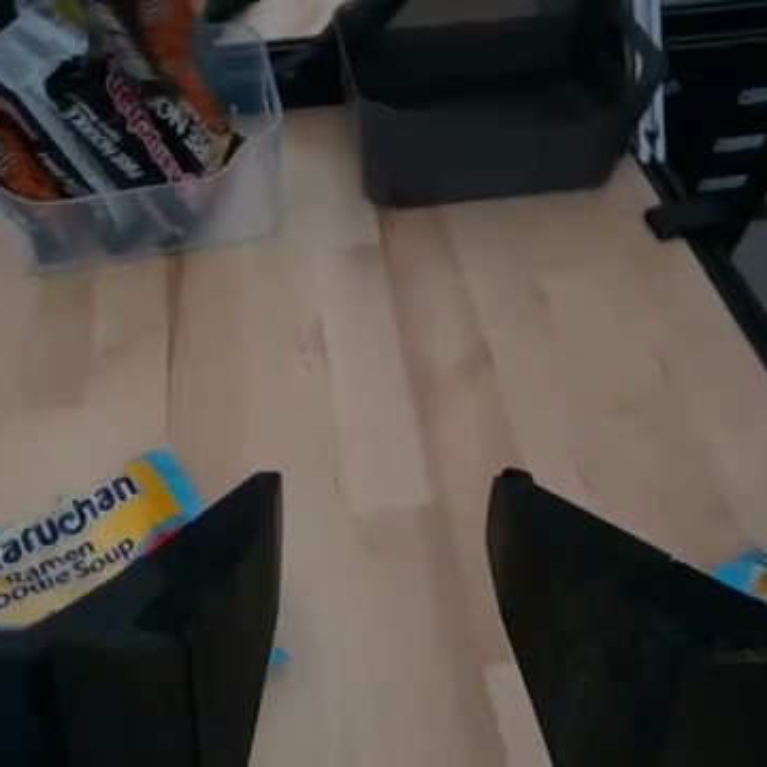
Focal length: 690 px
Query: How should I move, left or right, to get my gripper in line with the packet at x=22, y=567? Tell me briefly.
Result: The packet at x=22, y=567? left.
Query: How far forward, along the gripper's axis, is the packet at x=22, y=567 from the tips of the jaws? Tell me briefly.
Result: Roughly 14.9 centimeters ahead of the tips.
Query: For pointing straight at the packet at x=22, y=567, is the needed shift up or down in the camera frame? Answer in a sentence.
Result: Shift down.
